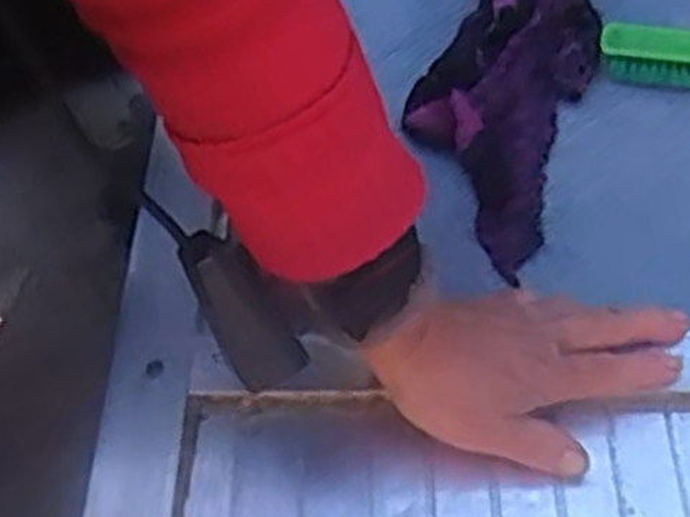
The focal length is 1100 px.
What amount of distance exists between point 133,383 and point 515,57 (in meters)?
0.352

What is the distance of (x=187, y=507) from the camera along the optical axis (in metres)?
0.495

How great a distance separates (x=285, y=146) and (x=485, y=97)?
0.341 m

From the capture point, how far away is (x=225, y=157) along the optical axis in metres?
0.399

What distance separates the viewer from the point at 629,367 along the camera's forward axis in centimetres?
52.2

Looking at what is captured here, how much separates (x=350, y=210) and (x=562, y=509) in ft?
0.592

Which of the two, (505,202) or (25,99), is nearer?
(25,99)

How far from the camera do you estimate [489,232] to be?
2.080 feet

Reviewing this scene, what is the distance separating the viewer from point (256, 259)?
45.0 cm

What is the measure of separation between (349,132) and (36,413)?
292mm

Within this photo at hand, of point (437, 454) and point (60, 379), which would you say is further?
point (60, 379)

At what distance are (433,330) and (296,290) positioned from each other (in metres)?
0.066

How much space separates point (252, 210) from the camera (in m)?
0.417

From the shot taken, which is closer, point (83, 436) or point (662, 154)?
point (83, 436)

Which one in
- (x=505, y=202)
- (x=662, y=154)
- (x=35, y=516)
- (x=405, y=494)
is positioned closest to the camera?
(x=405, y=494)

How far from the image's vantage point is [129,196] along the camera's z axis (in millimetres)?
699

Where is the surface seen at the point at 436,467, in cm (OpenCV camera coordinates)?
(4.2, 9.7, 50.4)

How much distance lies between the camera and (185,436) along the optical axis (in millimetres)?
516

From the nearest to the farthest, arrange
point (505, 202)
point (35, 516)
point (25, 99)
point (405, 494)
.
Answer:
point (25, 99), point (405, 494), point (35, 516), point (505, 202)

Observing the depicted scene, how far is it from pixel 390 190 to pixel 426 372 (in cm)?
9.3

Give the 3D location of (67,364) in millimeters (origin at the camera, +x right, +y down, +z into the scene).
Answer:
(-157, 61, 633)

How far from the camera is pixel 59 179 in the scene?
2.248 ft

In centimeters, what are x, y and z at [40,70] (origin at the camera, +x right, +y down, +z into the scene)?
(-11.3, -7.0, 41.6)
